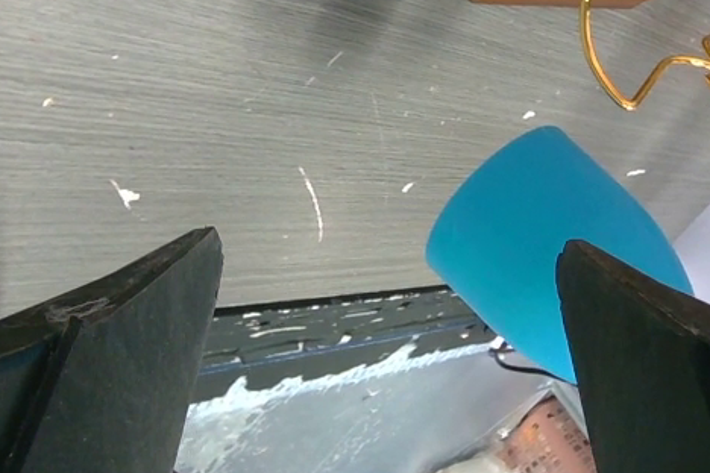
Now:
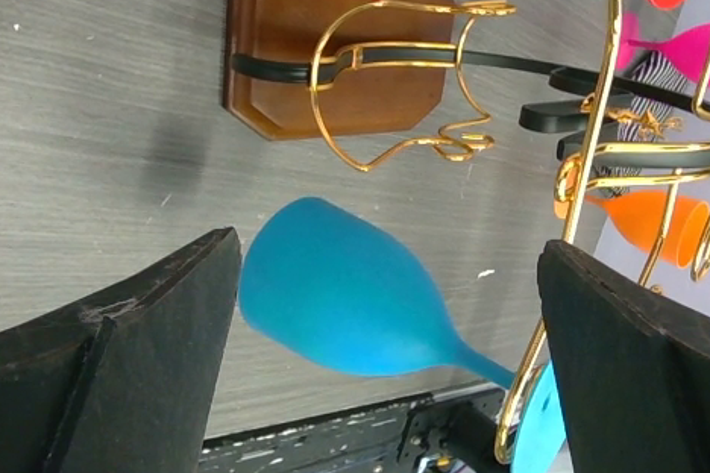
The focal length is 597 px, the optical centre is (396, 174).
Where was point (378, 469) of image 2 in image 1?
[465, 335]
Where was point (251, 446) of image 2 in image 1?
[357, 306]
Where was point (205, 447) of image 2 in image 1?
[315, 304]
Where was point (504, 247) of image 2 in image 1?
[671, 150]
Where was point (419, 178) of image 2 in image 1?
[615, 64]
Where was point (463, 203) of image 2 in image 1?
[647, 98]
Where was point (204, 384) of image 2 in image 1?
on the gripper
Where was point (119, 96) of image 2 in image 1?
out of view
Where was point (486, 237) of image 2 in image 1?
[653, 136]
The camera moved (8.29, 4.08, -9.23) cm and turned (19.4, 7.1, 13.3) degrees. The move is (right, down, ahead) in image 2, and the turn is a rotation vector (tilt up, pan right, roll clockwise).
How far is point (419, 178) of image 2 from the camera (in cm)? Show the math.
Same point in image 1: (615, 64)
Lens distortion: small
Without the rotation = (615, 64) rotated by (-19.4, -7.1, -13.3) degrees = (525, 230)
Parallax in x = 525 − 419 = 106 px
Pixels from centre = 525 − 396 = 129 px
Depth = (focal length × move right − pixels from centre × move ahead) / parallax = (597 × 8.29 − 129 × (-9.23)) / 106 = (4949.13 − (-1190.67)) / 106 = 6139.8 / 106 = 57.9 cm
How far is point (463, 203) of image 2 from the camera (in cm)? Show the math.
Same point in image 1: (647, 98)
Lens distortion: small
Without the rotation = (647, 98) rotated by (-19.4, -7.1, -13.3) degrees = (564, 254)
Parallax in x = 564 − 463 = 101 px
Pixels from centre = 564 − 396 = 168 px
Depth = (focal length × move right − pixels from centre × move ahead) / parallax = (597 × 8.29 − 168 × (-9.23)) / 101 = (4949.13 − (-1550.64)) / 101 = 6499.77 / 101 = 64.4 cm
